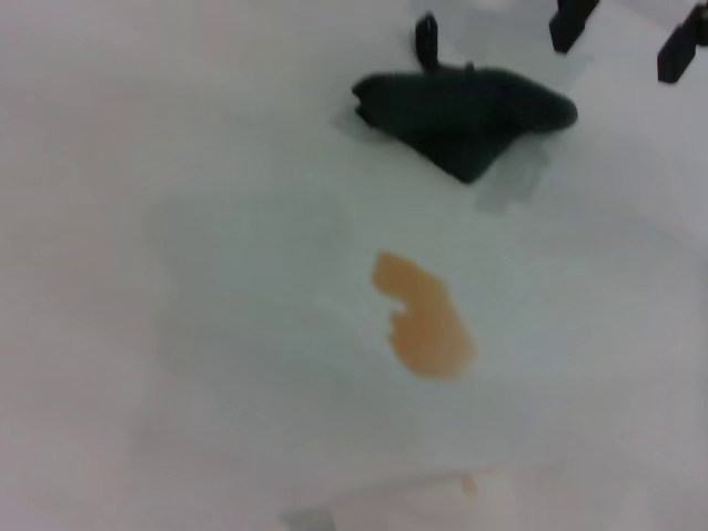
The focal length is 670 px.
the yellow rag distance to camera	not found
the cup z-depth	no cup visible
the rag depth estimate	40.9cm
